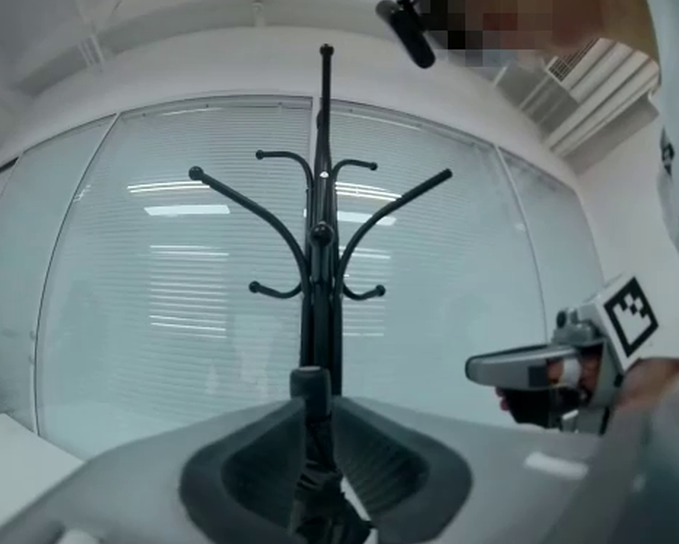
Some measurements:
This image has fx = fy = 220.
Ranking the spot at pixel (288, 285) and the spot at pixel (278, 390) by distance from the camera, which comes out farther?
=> The spot at pixel (288, 285).
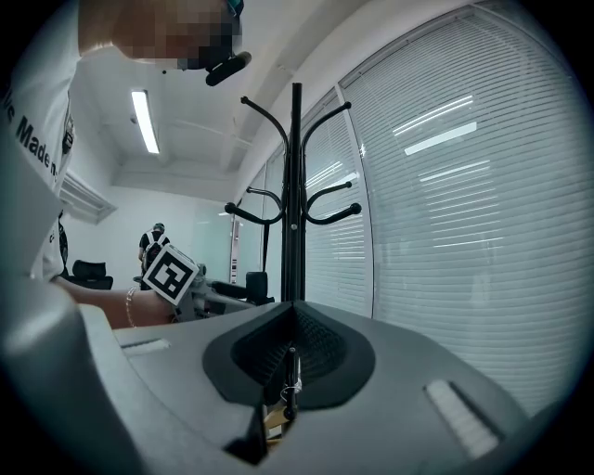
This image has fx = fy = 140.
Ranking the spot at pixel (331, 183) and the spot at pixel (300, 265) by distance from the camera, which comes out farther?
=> The spot at pixel (331, 183).
